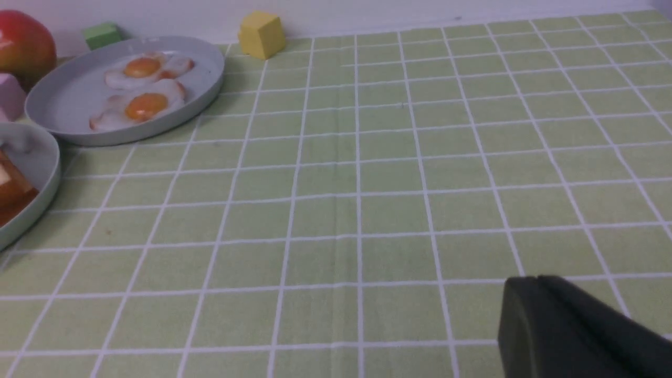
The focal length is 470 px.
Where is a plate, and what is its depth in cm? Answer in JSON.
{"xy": [71, 92], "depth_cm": 49.0}
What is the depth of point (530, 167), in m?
0.347
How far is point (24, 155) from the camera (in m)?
0.418
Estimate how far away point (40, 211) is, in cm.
35.0
